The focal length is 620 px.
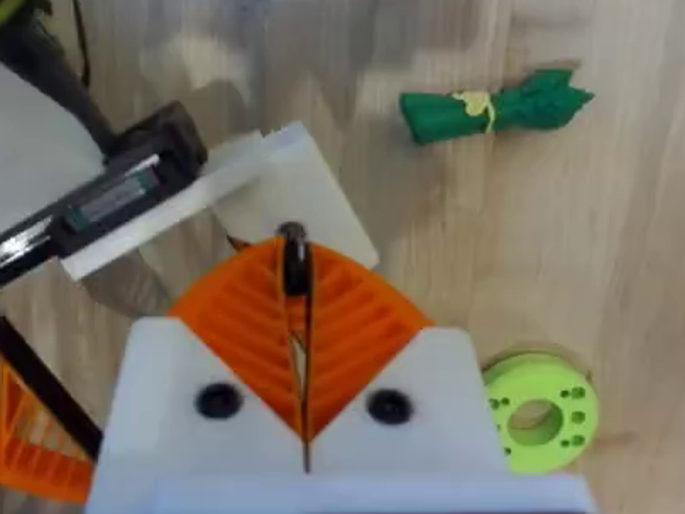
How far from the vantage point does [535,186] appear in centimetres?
39.3

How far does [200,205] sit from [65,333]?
268 millimetres

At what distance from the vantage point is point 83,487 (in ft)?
0.779

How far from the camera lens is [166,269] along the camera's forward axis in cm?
39.1

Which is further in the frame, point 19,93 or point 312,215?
point 312,215

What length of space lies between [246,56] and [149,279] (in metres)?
0.154

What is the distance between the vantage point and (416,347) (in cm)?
15.9

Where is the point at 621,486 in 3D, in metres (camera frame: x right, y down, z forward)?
(0.209, 0.173, 0.485)

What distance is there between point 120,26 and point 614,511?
0.491 metres

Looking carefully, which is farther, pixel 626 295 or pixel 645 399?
pixel 645 399

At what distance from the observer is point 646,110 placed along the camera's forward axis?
382 mm

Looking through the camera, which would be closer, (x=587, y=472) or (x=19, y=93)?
(x=19, y=93)

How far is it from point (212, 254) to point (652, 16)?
29.3 cm

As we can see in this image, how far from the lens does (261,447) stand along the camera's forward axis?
12.9 centimetres

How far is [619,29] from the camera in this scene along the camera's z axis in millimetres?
363

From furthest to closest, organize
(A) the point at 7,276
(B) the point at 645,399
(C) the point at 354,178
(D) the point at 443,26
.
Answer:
(B) the point at 645,399
(C) the point at 354,178
(D) the point at 443,26
(A) the point at 7,276

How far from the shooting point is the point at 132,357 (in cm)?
14.5

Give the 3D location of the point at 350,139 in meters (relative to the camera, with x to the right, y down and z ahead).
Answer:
(0.005, -0.071, 0.372)

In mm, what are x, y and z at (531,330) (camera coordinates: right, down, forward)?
(127, 50, 430)

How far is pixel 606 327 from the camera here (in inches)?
17.07

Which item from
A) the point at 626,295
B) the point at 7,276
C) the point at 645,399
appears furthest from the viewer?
the point at 645,399

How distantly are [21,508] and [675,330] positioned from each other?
1.599ft

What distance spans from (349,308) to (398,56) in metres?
0.228
